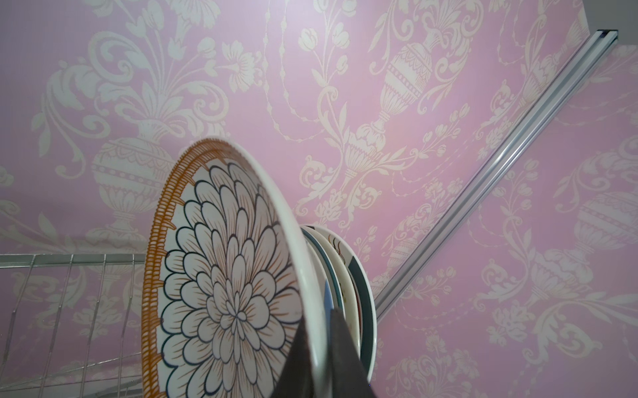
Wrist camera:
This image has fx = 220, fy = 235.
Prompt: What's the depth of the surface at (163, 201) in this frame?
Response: 0.188 m

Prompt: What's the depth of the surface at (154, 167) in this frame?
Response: 0.279 m

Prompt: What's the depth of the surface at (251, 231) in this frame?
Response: 0.146 m

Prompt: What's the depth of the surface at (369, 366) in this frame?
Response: 0.190 m

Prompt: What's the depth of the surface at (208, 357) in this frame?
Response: 0.166 m

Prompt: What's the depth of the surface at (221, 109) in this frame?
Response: 0.275 m

